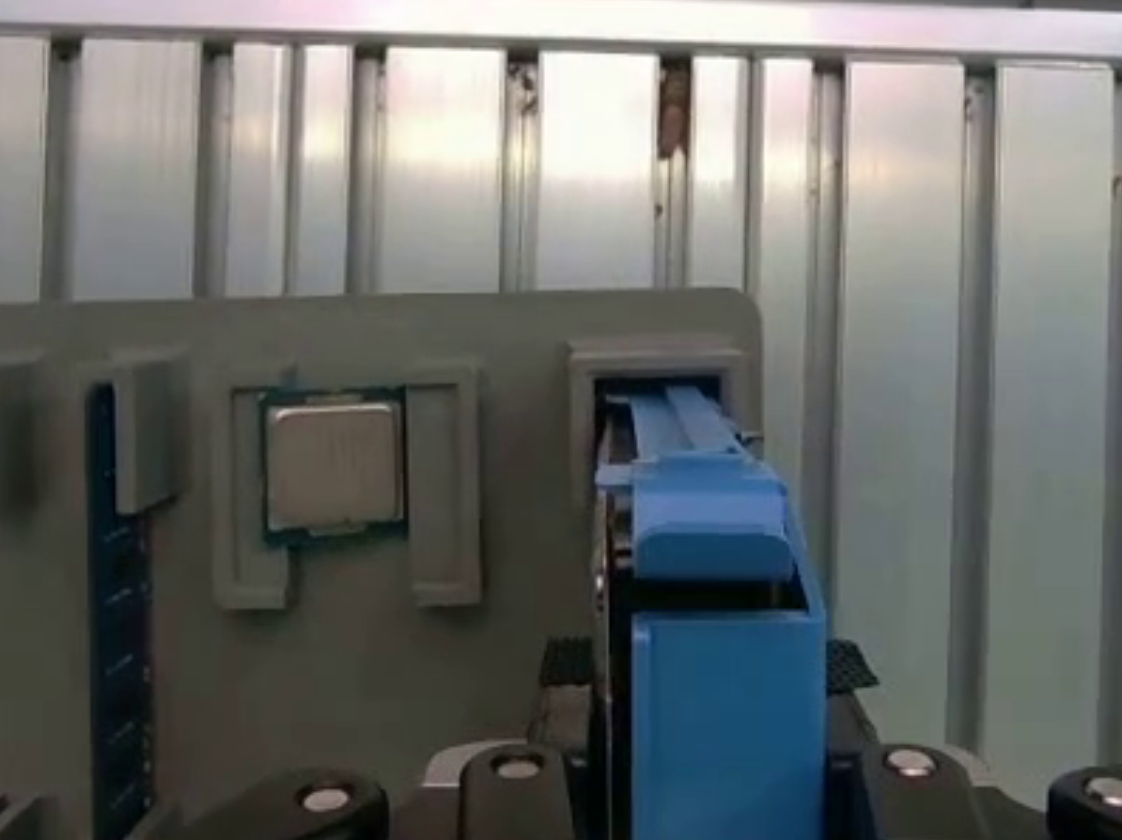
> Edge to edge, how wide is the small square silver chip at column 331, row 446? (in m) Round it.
Around 0.03 metres.
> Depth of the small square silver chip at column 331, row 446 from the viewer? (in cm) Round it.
Around 27 centimetres.
